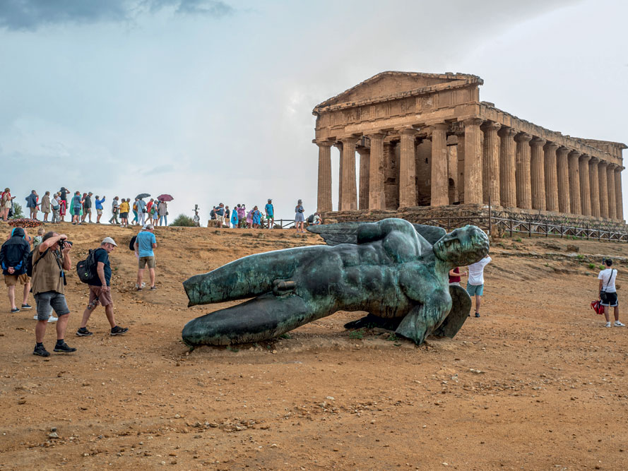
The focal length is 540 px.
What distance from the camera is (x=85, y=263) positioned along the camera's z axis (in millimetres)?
8214

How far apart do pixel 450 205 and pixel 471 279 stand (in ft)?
65.8

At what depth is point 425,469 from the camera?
3710 mm

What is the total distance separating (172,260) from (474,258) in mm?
9901

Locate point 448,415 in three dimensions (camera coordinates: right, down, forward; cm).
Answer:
(120, 160, 483)

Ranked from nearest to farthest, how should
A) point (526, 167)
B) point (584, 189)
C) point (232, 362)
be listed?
point (232, 362), point (526, 167), point (584, 189)

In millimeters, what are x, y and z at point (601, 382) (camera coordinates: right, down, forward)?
(3347, 1710, 6292)

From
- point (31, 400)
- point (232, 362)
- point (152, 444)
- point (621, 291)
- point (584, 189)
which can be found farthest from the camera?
point (584, 189)

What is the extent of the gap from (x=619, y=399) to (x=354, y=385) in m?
2.72

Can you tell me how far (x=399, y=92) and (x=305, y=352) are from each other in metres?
29.0

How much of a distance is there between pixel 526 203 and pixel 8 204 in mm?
29413

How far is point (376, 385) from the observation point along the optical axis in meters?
5.62

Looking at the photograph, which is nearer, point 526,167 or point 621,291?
point 621,291

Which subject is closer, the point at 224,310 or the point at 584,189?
the point at 224,310

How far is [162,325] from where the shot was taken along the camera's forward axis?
908 cm

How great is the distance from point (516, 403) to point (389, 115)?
100 feet

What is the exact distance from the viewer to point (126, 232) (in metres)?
17.9

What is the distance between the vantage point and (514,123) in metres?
35.0

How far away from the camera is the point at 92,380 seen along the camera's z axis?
18.2 ft

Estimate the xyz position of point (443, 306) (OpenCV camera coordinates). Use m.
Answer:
(1.71, 0.93, 7.13)

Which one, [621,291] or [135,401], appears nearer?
[135,401]

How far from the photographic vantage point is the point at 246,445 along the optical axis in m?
3.98

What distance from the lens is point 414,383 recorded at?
579cm
